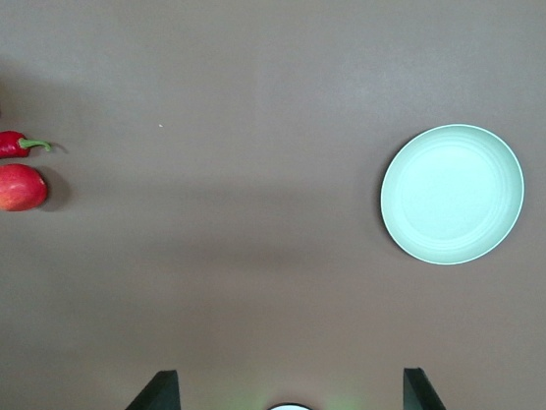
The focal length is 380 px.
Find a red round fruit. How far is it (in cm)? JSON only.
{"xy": [23, 186], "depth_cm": 60.1}
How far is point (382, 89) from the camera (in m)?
0.585
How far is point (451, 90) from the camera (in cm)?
57.9
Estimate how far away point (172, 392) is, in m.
0.143
